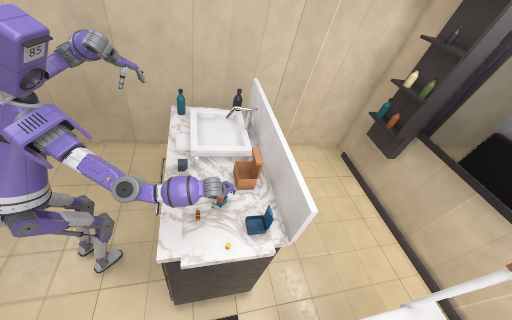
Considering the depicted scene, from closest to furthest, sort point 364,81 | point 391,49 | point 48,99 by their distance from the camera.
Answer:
point 48,99 < point 391,49 < point 364,81

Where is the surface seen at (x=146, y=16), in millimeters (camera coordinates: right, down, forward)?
(-829, -1086, 1613)

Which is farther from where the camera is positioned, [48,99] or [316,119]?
[316,119]

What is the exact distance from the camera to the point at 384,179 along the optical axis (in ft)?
7.963

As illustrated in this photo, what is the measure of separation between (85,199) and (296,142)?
7.729 feet

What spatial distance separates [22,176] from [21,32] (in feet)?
1.725

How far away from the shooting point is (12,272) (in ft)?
4.607

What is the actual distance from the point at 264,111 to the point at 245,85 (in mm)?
1007

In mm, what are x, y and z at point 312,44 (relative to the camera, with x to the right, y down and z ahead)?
(537, -1098, 2027)

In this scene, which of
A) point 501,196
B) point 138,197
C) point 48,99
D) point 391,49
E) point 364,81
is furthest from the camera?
point 364,81

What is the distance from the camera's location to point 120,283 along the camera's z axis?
1484 mm

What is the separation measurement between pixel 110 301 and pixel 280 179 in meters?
1.406

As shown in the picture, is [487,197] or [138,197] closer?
[138,197]

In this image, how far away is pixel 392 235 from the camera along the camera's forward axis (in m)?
2.268

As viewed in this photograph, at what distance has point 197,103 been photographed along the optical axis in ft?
7.287

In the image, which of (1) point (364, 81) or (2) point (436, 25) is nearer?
(2) point (436, 25)

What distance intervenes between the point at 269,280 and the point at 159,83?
1979 mm

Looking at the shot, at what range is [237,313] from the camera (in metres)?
1.505

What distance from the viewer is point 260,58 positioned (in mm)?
2020

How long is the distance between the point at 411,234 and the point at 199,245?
7.267 ft

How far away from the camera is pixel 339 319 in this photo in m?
1.612

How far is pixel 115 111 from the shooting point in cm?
209.9

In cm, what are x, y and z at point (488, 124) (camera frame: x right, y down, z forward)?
(168.5, -25.7, 154.5)
